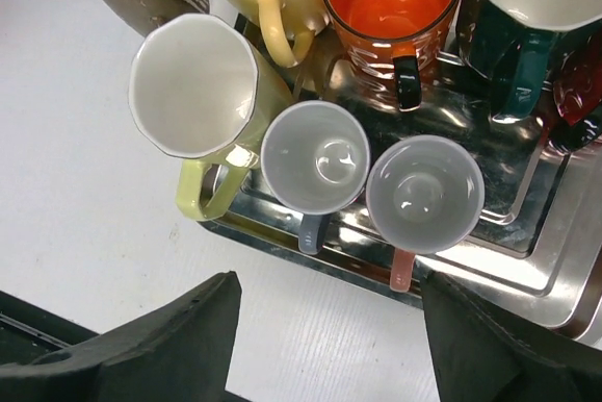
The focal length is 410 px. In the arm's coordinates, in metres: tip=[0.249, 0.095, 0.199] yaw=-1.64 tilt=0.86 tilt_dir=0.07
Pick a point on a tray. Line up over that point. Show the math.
Tray: at (551, 250)
Where the gripper would land: (369, 246)
Offset right in the image ≈ 0.138 m
Offset up in the image ≈ -0.002 m
Image right, in the arm's axes = (cos(yaw), sin(yaw)) = (cos(-1.64), sin(-1.64)) = (-0.069, -0.998)
Image up, in the arm's axes = (-sin(yaw), cos(yaw)) = (0.998, -0.069)
Move = offset right × image right + offset up × image up = 0.138 × (-0.069, -0.998) + (-0.002) × (0.998, -0.069) = (-0.012, -0.138) m
Goal = tip + move = (0.249, 0.095) + (-0.012, -0.138) = (0.237, -0.043) m
Length of the move = √((-0.012)² + (-0.138)²) = 0.139 m
Lined up before the move (within 0.02 m)? 0.139 ≥ 0.02, so no
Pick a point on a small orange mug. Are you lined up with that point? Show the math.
Small orange mug: at (391, 21)
Where the gripper would land: (369, 246)
Offset right in the image ≈ 0.019 m
Offset up in the image ≈ 0.178 m
Image right, in the arm's axes = (cos(yaw), sin(yaw)) = (cos(-1.64), sin(-1.64)) = (-0.069, -0.998)
Image up, in the arm's axes = (-sin(yaw), cos(yaw)) = (0.998, -0.069)
Move = offset right × image right + offset up × image up = 0.019 × (-0.069, -0.998) + 0.178 × (0.998, -0.069) = (0.176, -0.031) m
Goal = tip + move = (0.249, 0.095) + (0.176, -0.031) = (0.425, 0.064) m
Length of the move = √(0.176² + (-0.031)²) = 0.179 m
Lined up (within 0.02 m)? 0.179 ≥ 0.02, so no
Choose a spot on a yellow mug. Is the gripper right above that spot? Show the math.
Yellow mug: at (206, 96)
Where the gripper would land: (369, 246)
Offset right in the image ≈ -0.111 m
Offset up in the image ≈ 0.111 m
Image right, in the arm's axes = (cos(yaw), sin(yaw)) = (cos(-1.64), sin(-1.64)) = (-0.069, -0.998)
Image up, in the arm's axes = (-sin(yaw), cos(yaw)) = (0.998, -0.069)
Move = offset right × image right + offset up × image up = -0.111 × (-0.069, -0.998) + 0.111 × (0.998, -0.069) = (0.118, 0.103) m
Goal = tip + move = (0.249, 0.095) + (0.118, 0.103) = (0.367, 0.198) m
Length of the move = √(0.118² + 0.103²) = 0.157 m
Lined up (within 0.02 m)? 0.157 ≥ 0.02, so no
